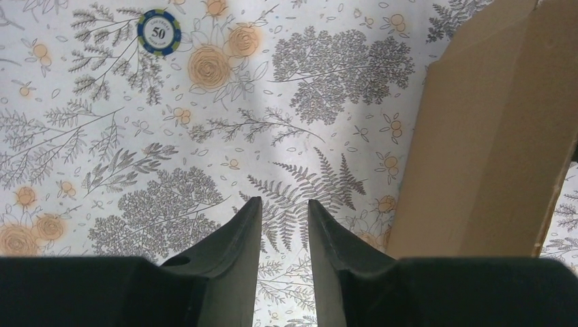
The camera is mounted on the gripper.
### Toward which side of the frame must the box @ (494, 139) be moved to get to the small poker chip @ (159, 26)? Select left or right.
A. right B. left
B

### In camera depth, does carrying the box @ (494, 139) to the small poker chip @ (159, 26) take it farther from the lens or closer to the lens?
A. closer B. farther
B

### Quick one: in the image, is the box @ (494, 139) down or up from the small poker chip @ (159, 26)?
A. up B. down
B

